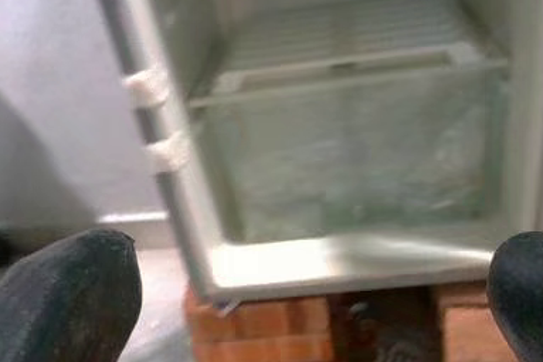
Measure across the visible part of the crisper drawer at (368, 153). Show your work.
Real size ≈ 37.5 cm
Endpoints: (207, 169), (498, 141)
Apparent size = √((498 − 207)² + (169 − 141)²) = 292 px
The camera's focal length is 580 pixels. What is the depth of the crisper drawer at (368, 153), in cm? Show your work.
Distance from the camera = focal length × real size ÷ apparent size = 580 × 37.5 ÷ 292 = 74.5 cm
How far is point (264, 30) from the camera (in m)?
0.831
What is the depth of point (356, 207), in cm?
80.5
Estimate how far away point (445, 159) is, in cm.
75.0
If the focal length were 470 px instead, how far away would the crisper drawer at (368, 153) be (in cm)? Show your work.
Distance from the camera = focal length × real size ÷ apparent size = 470 × 37.5 ÷ 292 = 60.4 cm
